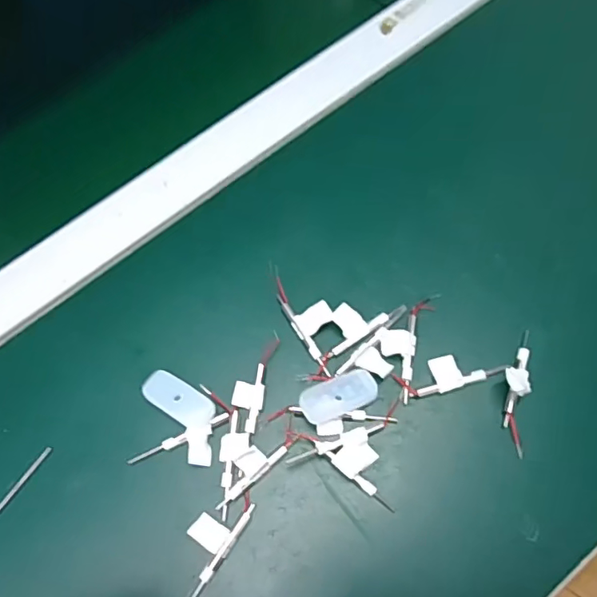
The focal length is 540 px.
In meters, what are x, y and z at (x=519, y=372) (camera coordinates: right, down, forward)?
(0.120, 0.042, 0.292)

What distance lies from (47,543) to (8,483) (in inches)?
1.54

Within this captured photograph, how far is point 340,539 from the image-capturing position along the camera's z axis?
10.42 inches

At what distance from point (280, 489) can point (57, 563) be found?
0.400ft

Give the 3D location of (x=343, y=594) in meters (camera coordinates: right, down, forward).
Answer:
(0.023, 0.150, 0.254)

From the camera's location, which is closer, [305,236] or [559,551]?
[559,551]

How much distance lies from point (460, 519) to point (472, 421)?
53 mm

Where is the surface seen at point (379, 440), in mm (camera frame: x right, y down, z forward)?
(44, 79, 287)

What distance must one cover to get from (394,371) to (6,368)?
223 mm

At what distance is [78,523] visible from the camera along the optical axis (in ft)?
0.884

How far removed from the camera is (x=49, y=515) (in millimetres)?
272

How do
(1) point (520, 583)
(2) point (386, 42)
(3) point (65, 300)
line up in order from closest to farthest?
(1) point (520, 583), (3) point (65, 300), (2) point (386, 42)

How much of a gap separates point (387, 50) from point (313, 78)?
5.7 cm

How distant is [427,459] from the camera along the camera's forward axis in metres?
0.285

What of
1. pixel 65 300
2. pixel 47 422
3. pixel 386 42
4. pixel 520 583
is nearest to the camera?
pixel 520 583

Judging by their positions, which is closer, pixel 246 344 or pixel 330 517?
pixel 330 517

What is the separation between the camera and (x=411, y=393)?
295mm

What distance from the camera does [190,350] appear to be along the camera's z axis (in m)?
0.308

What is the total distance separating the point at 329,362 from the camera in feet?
0.994

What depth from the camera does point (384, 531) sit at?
10.51 inches

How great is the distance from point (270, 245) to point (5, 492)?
0.676 ft

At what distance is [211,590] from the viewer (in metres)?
0.250

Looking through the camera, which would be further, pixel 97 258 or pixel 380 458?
pixel 97 258
